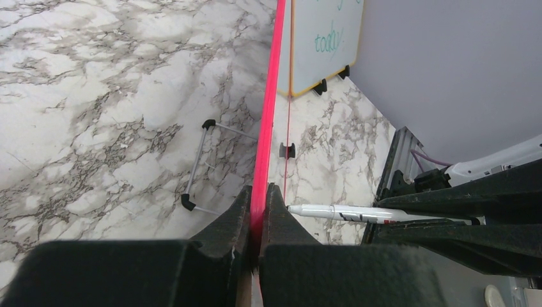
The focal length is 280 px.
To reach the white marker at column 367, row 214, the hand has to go right.
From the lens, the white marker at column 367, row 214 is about 17.5 cm away.
